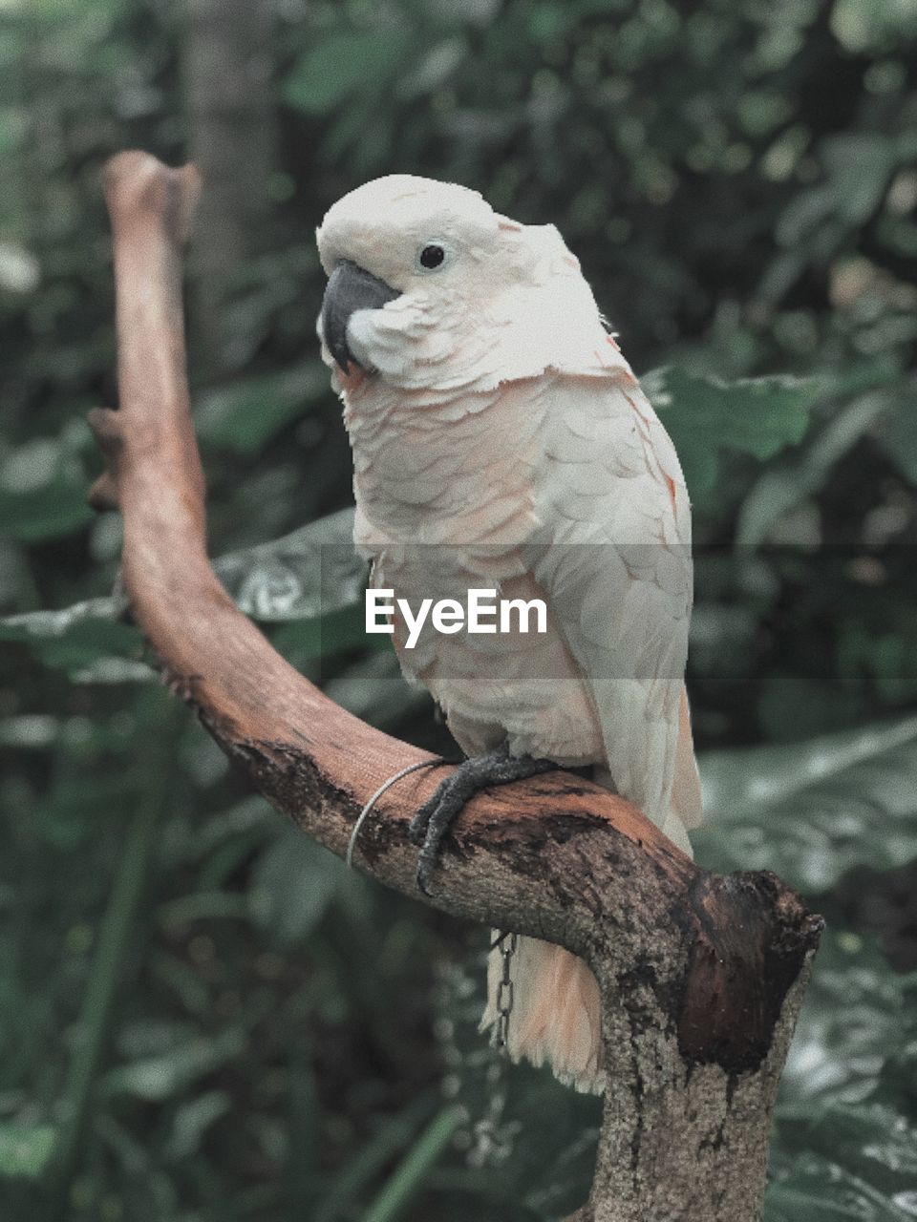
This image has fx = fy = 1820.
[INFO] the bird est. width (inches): 6
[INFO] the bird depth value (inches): 33
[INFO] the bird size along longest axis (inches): 17
